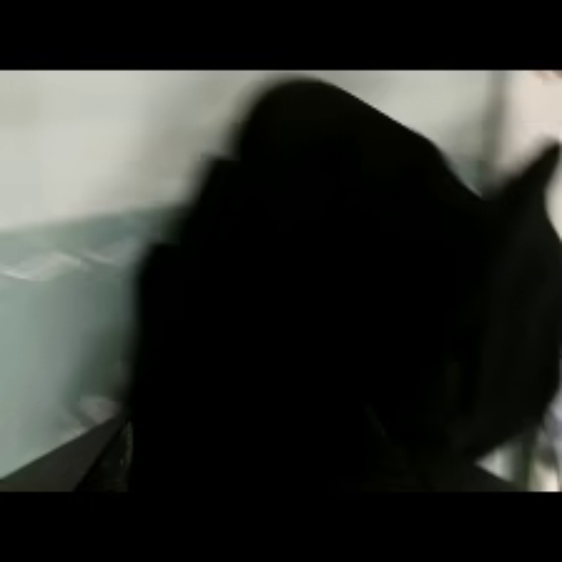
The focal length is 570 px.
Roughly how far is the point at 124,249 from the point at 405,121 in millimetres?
176

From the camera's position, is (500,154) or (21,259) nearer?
(21,259)

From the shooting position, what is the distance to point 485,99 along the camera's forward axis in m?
0.348

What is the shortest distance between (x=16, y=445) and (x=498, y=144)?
1.083ft

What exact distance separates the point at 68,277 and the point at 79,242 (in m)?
0.017

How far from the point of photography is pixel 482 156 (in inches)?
14.10

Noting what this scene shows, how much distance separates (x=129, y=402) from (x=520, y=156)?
28.8 cm

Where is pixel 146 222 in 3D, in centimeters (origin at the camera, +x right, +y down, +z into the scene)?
(-4.8, -4.4, 28.1)

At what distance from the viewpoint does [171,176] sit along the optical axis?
0.280m

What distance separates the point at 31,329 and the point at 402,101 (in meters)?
0.235

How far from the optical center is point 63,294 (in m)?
0.275

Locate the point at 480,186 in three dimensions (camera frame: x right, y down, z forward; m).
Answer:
(0.148, -0.078, 0.360)

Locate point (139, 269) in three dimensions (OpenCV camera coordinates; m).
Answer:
(-0.052, -0.021, 0.284)

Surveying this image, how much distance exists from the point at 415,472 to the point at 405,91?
245 millimetres

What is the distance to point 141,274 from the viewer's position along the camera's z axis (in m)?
0.285

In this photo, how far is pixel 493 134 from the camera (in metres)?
0.357

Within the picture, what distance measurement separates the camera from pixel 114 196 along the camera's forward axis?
27.3cm

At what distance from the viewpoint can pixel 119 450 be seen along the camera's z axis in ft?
0.565

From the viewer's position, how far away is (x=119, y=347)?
0.291m
